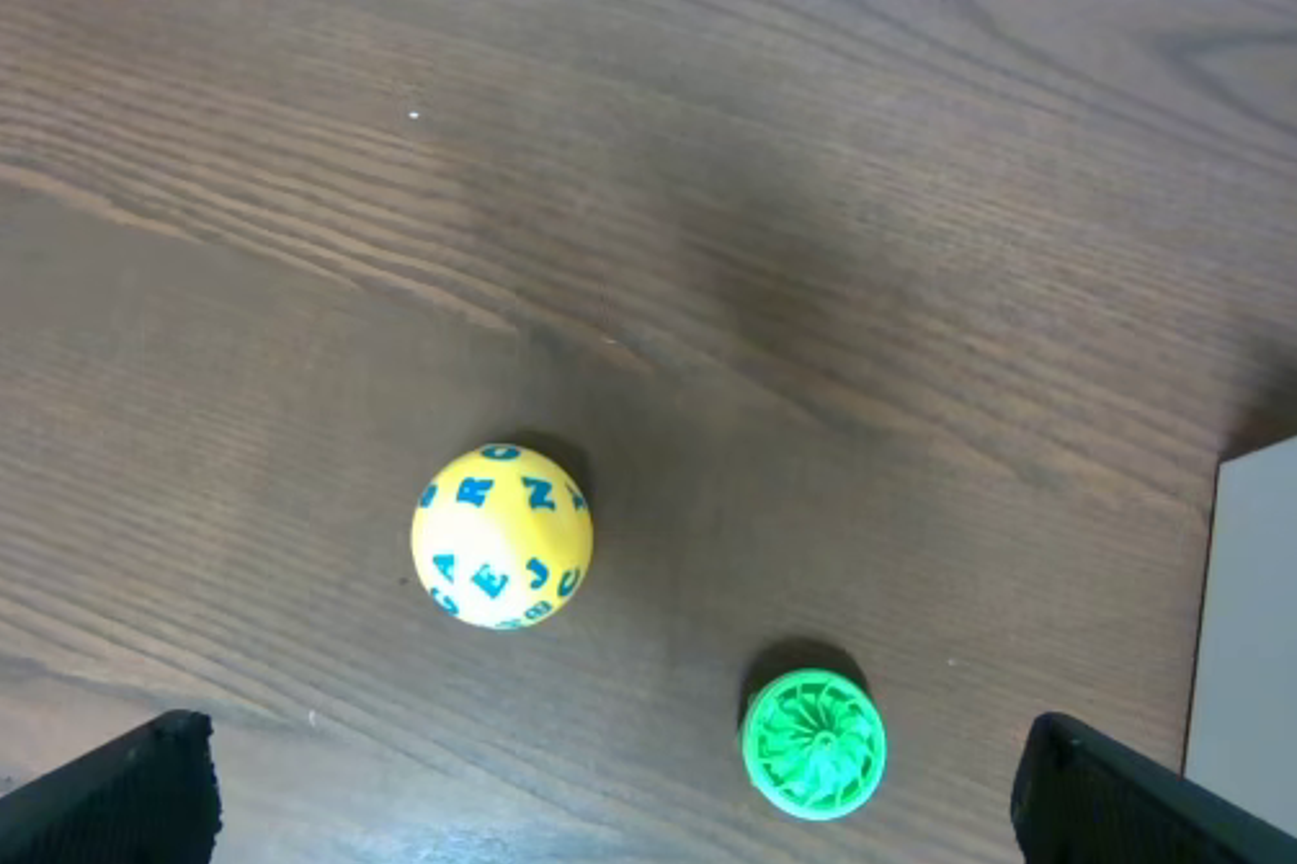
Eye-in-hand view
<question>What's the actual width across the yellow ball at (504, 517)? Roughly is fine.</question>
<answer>6 centimeters</answer>
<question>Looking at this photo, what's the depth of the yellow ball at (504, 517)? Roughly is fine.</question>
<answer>28 centimeters</answer>
